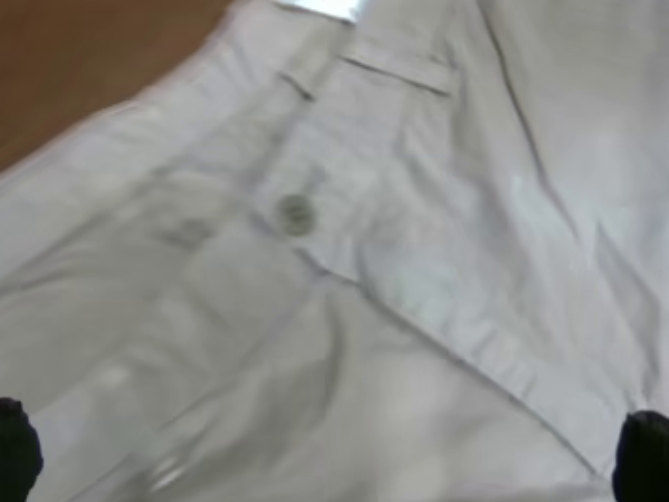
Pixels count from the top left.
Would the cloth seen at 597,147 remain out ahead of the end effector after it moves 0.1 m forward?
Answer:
yes
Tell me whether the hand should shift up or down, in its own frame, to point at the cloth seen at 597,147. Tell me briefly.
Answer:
Move the gripper down.
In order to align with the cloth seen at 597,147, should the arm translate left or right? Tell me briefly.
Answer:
Right.
